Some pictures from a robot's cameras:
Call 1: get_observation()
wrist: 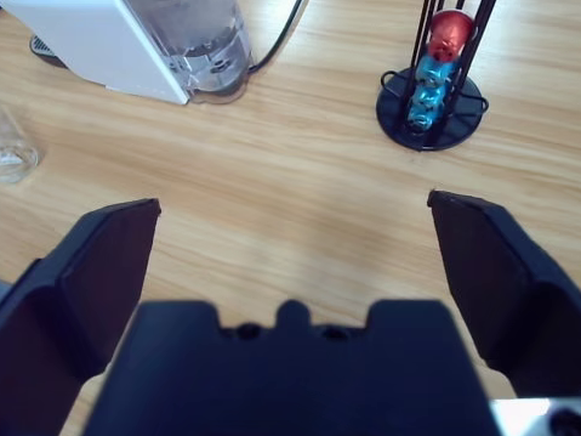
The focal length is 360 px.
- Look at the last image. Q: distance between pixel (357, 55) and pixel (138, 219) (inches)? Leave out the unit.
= 16.0
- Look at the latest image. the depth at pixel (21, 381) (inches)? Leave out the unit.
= 2.7
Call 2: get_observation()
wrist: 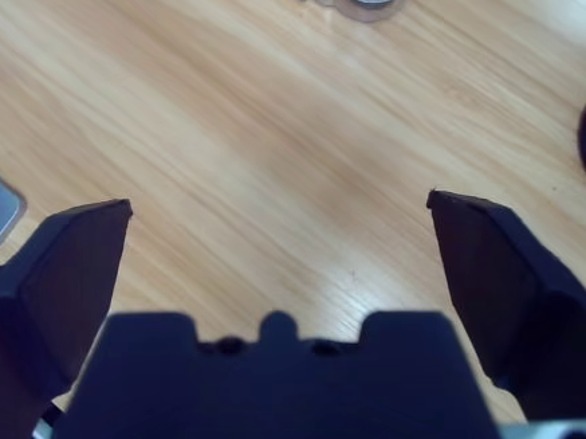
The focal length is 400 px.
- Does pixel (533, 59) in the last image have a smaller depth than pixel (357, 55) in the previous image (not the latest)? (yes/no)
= yes
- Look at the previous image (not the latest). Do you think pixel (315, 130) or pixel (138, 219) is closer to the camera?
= pixel (138, 219)
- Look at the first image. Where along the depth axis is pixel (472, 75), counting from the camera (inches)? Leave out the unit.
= 15.9
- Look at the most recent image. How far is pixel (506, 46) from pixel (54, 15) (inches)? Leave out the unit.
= 14.8
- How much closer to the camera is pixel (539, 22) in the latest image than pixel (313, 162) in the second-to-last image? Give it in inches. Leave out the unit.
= 3.3
